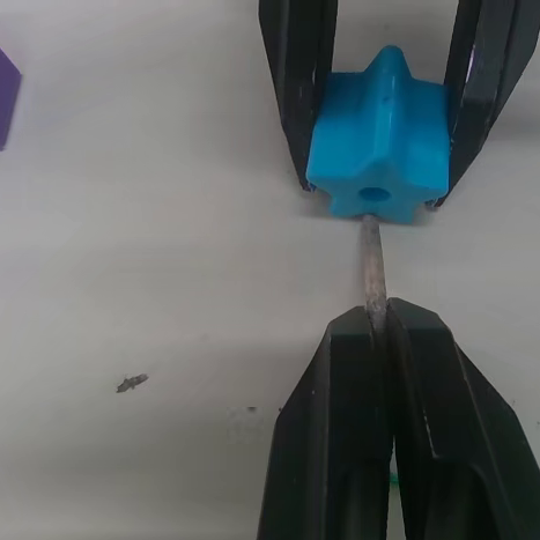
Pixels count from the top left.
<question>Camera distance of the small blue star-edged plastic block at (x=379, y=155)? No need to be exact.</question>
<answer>approximately 4 in</answer>
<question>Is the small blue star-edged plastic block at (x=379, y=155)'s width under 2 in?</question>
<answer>yes</answer>
